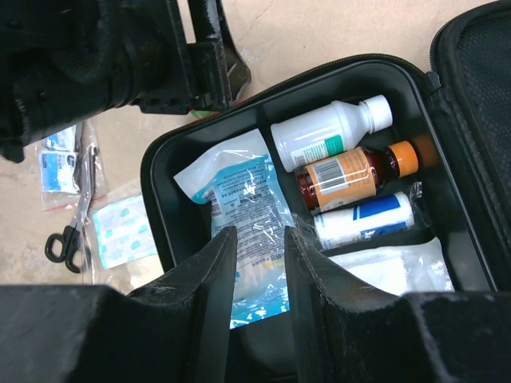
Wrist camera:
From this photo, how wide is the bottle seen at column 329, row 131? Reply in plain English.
4 cm wide.
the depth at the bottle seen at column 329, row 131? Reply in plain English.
I'd estimate 26 cm.
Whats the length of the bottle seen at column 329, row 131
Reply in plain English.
Roughly 10 cm at its longest.
